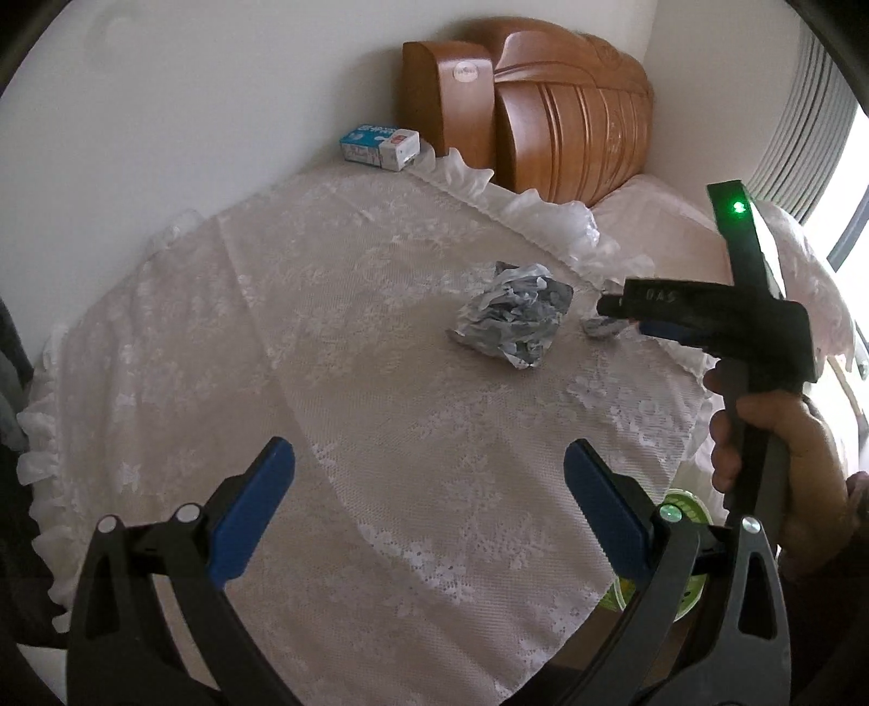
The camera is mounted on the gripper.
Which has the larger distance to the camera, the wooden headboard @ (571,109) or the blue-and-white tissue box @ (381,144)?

It's the wooden headboard.

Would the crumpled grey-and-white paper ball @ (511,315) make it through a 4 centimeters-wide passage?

No

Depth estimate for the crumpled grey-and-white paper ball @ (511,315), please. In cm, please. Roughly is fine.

It's about 23 centimeters away.

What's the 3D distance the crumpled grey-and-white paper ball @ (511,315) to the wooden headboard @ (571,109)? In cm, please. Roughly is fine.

approx 68 centimeters

